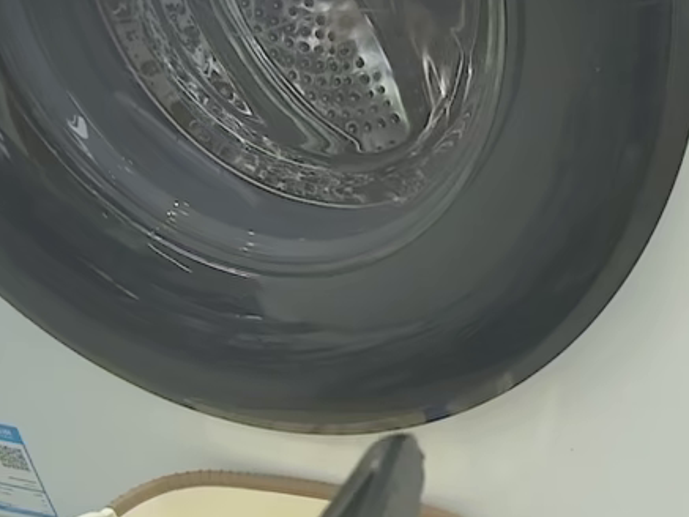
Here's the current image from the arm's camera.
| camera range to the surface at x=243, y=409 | 52.3 cm |
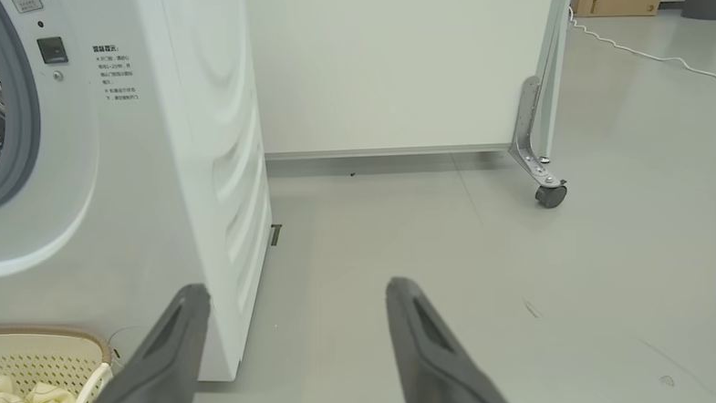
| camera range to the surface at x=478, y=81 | 107.7 cm |
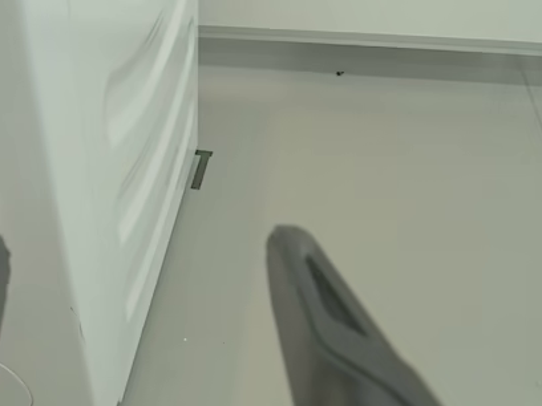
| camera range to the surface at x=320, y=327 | 9.5 cm |
